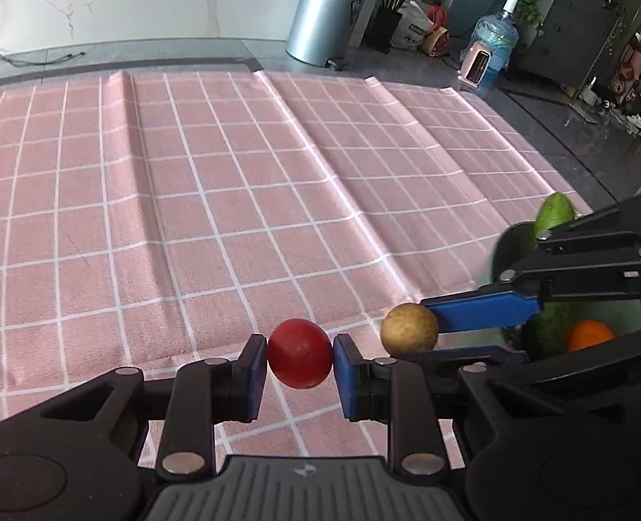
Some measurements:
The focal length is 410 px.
From the lens, pixel (50, 84) is about 34.2 cm away.
The camera's distance to pixel (302, 294) comes out to 27.2 cm.
The camera is separated from pixel (418, 185) by 40.2 cm.
Checking pixel (70, 360) against pixel (558, 291), the one with less depth is pixel (558, 291).
From the lens, pixel (513, 15) is about 208.6 cm away.
The estimated depth of pixel (640, 273) from the camera is 10.9 cm.
